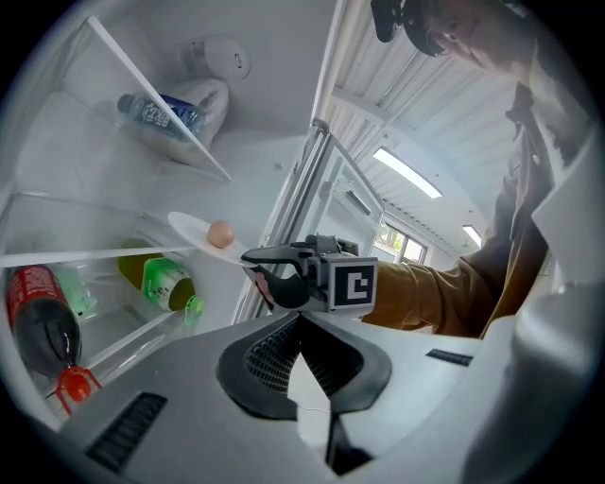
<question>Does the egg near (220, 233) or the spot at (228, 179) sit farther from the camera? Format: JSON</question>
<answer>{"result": "spot at (228, 179)"}</answer>
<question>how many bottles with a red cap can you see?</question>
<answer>there's just one bottle with a red cap.</answer>
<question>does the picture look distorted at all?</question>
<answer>yep, it has a strong fisheye look with curved edges and dark corners.</answer>
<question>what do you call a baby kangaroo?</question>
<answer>a baby kangaroo is called a joey.</answer>
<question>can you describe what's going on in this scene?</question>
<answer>the view looks into an open white fridge with some drink bottles on its shelves, and a gripper is holding a white plate with an egg on it. a person in a brown sleeve is on the right, and there's a bright room with ceiling lights behind them.</answer>
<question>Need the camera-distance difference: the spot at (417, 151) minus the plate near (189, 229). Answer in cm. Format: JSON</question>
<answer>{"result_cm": 129.1}</answer>
